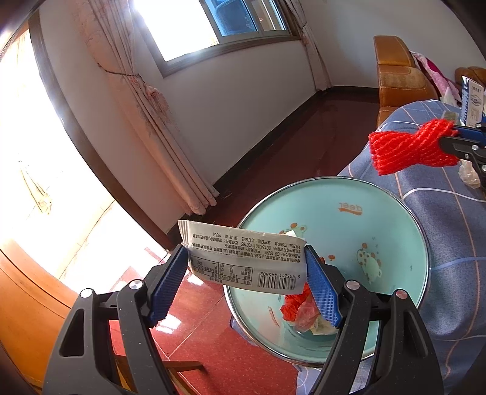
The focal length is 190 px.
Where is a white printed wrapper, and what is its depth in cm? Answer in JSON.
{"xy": [243, 258], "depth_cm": 10.2}
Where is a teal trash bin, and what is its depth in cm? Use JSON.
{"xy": [349, 218], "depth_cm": 25.1}
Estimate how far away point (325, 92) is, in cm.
205.2
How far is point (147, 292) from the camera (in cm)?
6.7
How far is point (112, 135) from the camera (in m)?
0.671
